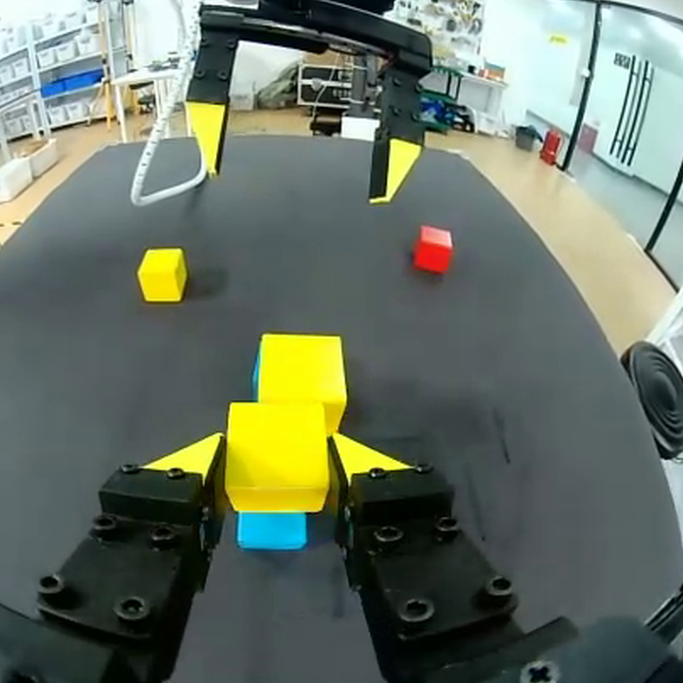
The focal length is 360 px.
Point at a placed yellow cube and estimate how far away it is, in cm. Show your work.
Pixel: (300, 364)
Edge pixels: (257, 382), (345, 385)
Apparent span = √((345 - 257)² + (385 - 382)²) = 88 px
True span ≈ 3.0 cm
Depth = focal length · true span / apparent span = 360 · 3.0 / 88 = 12.3 cm
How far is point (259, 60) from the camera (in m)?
3.22
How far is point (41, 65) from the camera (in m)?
2.85
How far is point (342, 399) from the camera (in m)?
0.12
